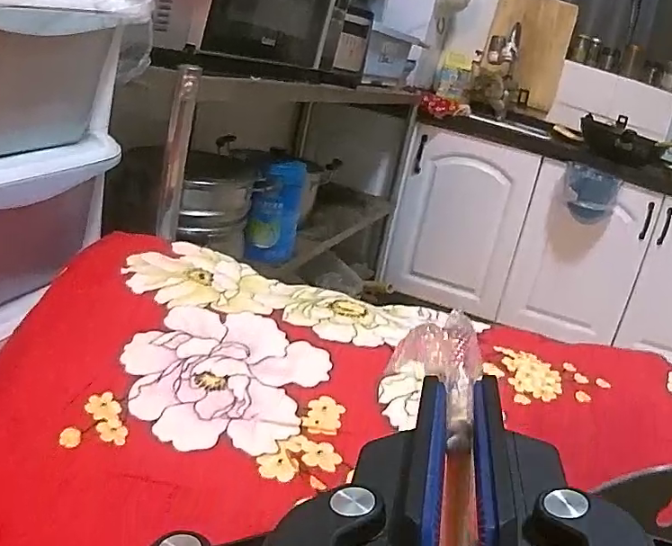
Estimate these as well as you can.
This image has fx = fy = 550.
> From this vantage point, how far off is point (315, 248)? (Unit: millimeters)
Estimated at 1233 mm.
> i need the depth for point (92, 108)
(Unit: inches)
It's 23.3 in away.
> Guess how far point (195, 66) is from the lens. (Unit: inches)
26.9 in, roughly.
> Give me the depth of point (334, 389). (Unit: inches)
About 16.7 in from the camera.
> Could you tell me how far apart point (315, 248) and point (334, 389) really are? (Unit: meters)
Approximately 0.821 m.
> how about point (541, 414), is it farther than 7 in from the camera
yes
